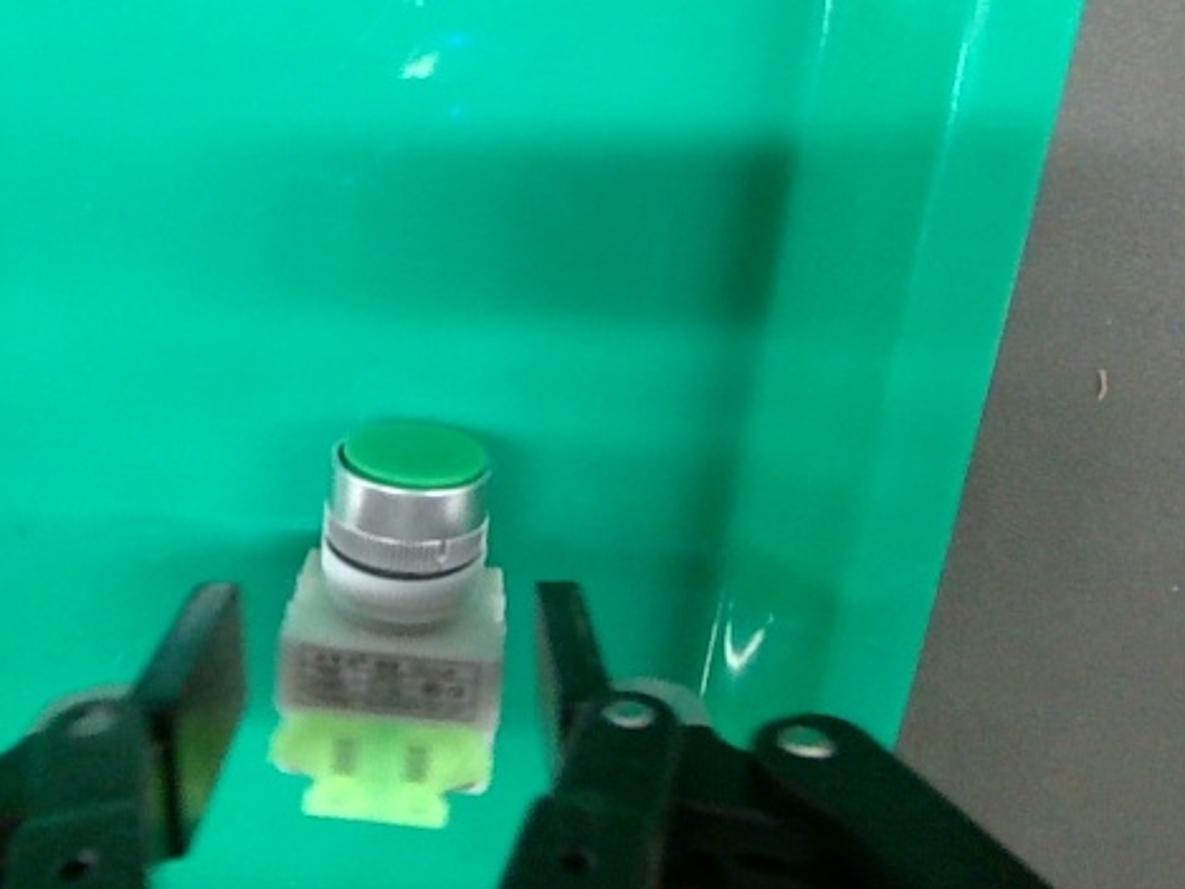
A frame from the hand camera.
How long is the white-grey green button in reality (centimetres)?
=> 6.5 cm
dist the white-grey green button near [393, 636] to the green tray near [140, 69] (centimetres)?
=> 9.9 cm
the white-grey green button how wide
(in centimetres)
=> 3.6 cm
